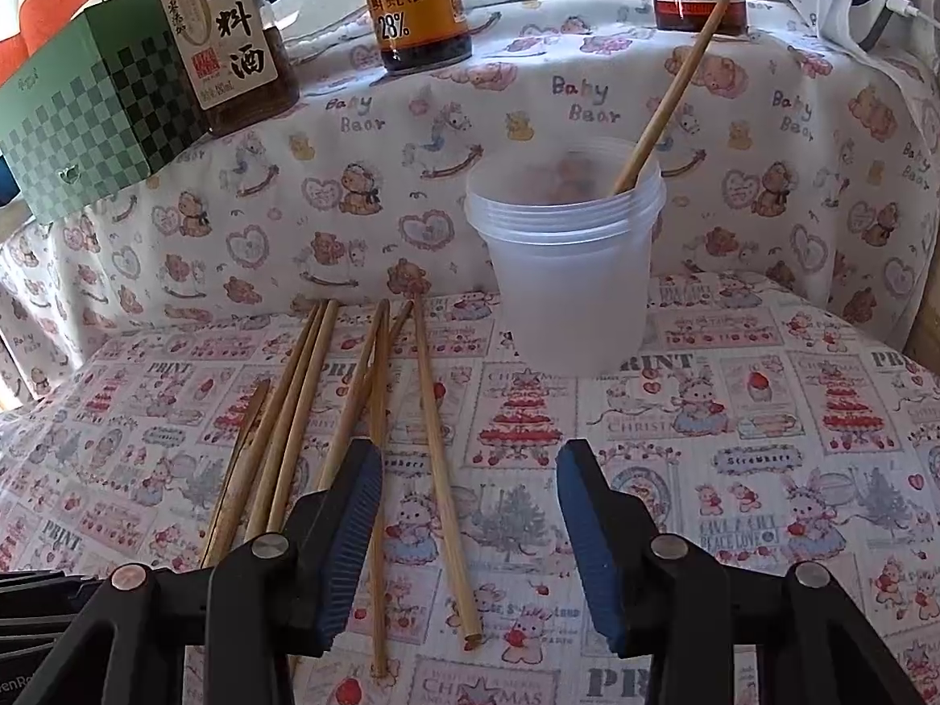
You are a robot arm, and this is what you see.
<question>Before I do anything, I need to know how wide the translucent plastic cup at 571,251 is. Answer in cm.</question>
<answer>8 cm</answer>
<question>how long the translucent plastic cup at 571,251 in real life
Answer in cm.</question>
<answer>13 cm</answer>
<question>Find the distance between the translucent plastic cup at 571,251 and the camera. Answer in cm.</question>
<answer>20 cm</answer>
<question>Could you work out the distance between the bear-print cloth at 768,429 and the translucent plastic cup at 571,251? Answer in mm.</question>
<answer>130 mm</answer>
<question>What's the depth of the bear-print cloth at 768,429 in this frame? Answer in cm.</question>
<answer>20 cm</answer>
